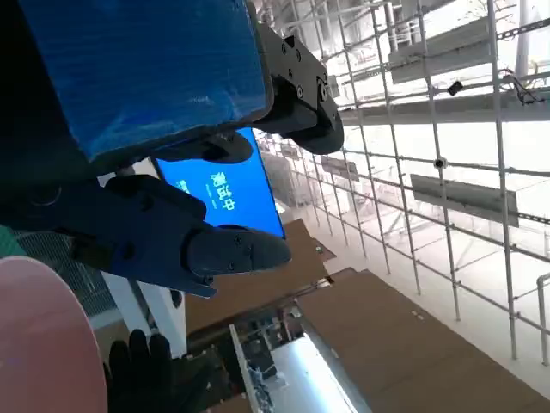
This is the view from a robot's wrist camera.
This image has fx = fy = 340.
The spot at pixel x=236, y=212 is how far from the camera? Reply in plain English. Roughly 118.3 centimetres from the viewpoint.
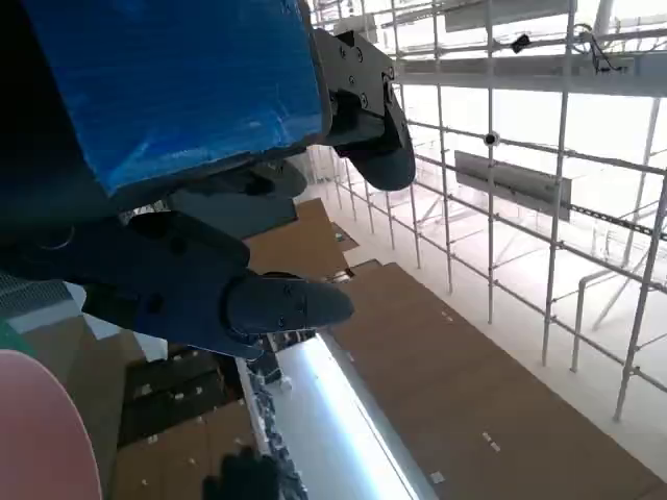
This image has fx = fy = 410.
The spot at pixel x=628, y=81 is how far from the camera? Reply in plain English. Roughly 187.7 centimetres from the viewpoint.
